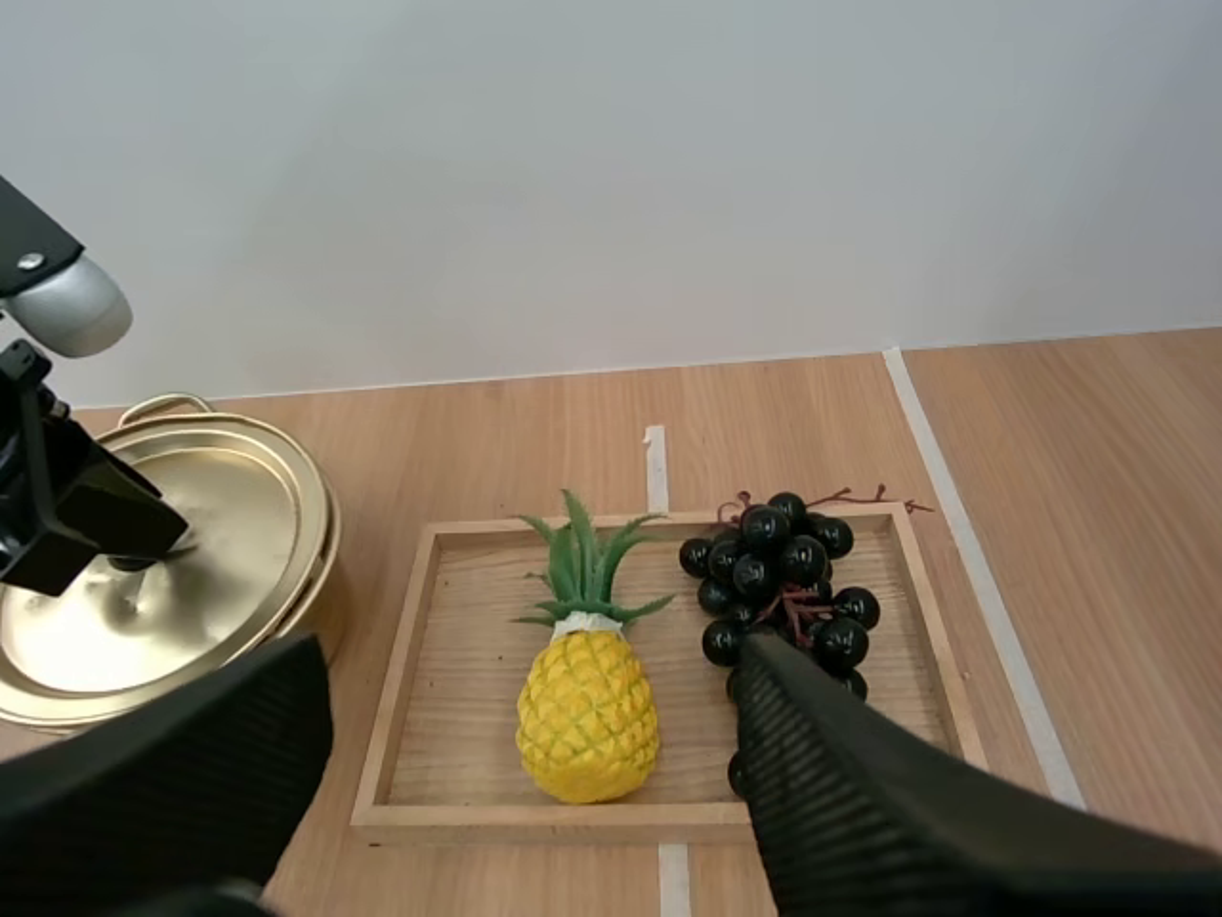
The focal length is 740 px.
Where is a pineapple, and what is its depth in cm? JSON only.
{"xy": [587, 715], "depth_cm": 28.1}
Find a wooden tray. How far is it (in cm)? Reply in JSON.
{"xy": [443, 782], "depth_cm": 32.7}
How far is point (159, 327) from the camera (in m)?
0.49
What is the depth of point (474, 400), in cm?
51.2
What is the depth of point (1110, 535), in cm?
38.6
